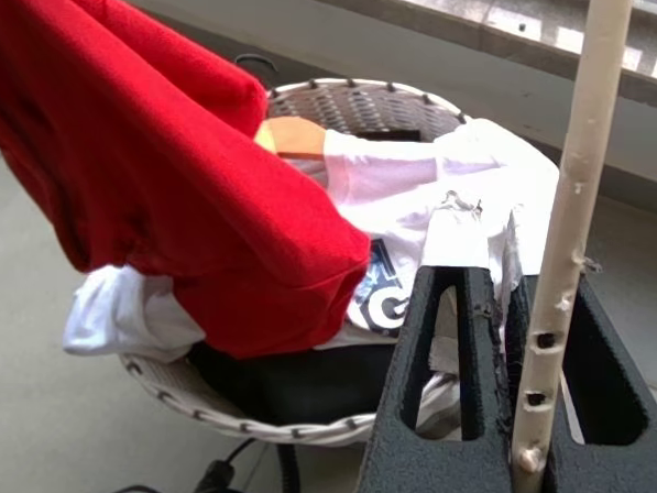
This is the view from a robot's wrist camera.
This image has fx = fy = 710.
> How far do you reckon the point at (239, 39) is from the point at (210, 486) in cm?
66.4
> Need the farther of the point at (315, 164) and the point at (311, 47) from the camera.
point at (311, 47)
> Is the camera more than 49 centimeters away from the point at (413, 239)?
Yes.
> How far away from the viewer does the point at (374, 324) sit in cm?
59.5
> So how far away from us is the point at (310, 428) in this picture in cm?
57.1
